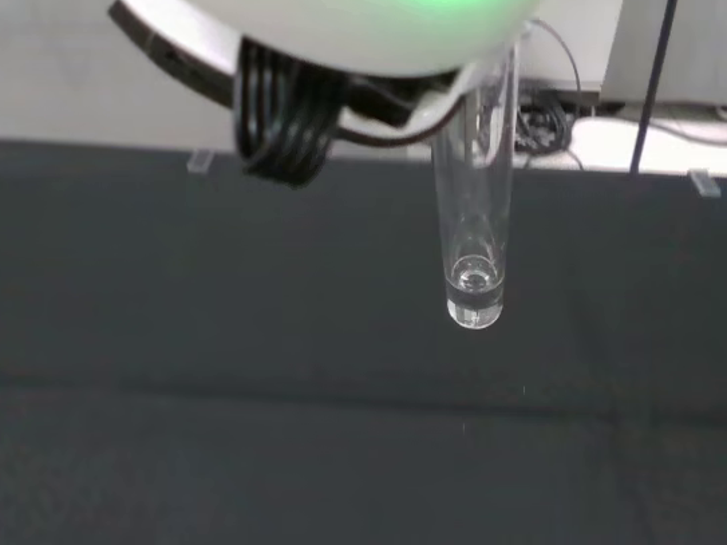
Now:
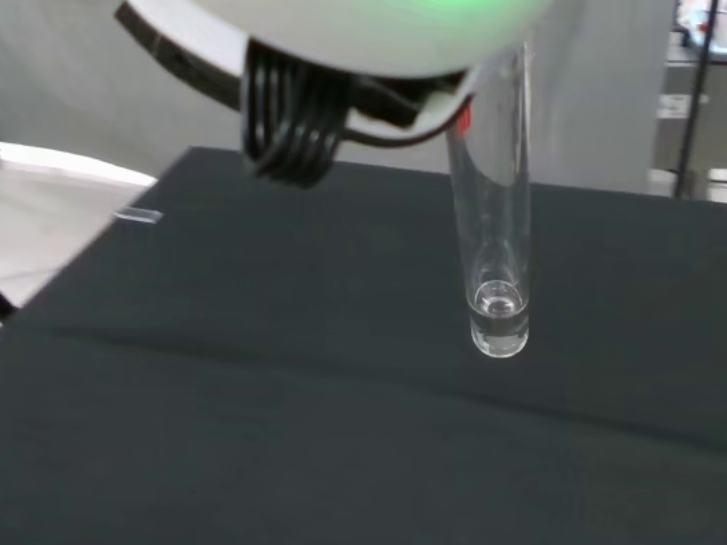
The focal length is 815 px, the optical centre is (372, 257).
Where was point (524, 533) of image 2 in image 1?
[223, 538]
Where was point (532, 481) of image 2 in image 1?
[236, 479]
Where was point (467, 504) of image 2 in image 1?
[162, 516]
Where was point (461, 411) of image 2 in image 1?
[162, 414]
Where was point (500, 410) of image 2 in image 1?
[206, 406]
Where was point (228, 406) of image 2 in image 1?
out of view
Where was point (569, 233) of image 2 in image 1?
[291, 213]
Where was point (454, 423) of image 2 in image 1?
[153, 428]
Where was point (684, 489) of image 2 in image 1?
[394, 462]
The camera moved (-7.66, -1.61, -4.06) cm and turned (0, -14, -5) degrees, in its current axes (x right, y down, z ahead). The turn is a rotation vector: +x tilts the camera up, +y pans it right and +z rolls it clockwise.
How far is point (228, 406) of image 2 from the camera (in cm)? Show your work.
Same point in image 1: out of view, so can't triangulate
Estimated depth: about 61.1 cm
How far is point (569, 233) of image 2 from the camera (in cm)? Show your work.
Same point in image 1: (291, 213)
Lens distortion: small
With the camera's turn undone = (291, 213) rotated by (0, 14, 5) degrees = (495, 215)
Disparity in x = 495 - 569 = -74 px
Pixels from centre = 495 - 372 = 123 px
Depth = (focal length * move right - pixels from centre * move ahead) / disparity = (815 * (-7.66) - 123 * (-4.06)) / (-74) = (-6242.9 - (-499.38)) / (-74) = -5743.52 / (-74) = 77.6 cm
